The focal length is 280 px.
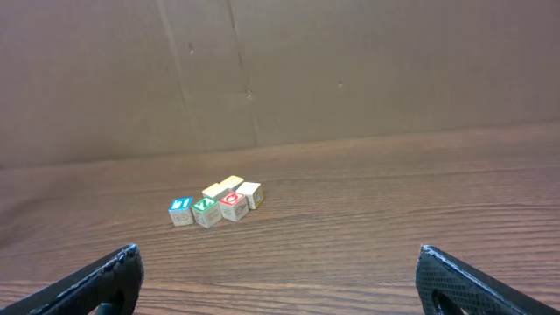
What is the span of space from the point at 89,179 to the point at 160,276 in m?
0.423

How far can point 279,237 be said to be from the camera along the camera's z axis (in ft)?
1.225

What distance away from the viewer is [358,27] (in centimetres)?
51.6

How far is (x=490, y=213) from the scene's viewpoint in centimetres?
34.9

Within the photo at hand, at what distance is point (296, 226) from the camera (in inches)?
15.26

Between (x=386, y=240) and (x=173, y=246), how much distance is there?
28.0cm

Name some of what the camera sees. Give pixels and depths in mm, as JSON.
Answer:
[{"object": "cardboard wall", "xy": [351, 71], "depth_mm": 552}]

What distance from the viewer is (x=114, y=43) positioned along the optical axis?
23.63 inches

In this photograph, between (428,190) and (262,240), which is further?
(428,190)

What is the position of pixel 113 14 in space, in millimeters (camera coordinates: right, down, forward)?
(-334, -289, 572)

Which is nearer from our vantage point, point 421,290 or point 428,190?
point 421,290

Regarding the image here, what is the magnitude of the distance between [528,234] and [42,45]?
931mm

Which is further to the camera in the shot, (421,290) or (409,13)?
(409,13)

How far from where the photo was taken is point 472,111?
0.550 m

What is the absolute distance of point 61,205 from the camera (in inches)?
21.73

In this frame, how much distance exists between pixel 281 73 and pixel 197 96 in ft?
0.640

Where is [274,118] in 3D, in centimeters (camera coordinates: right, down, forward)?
(-0.7, -8.3, 62.0)

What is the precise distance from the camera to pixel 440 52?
0.513 meters
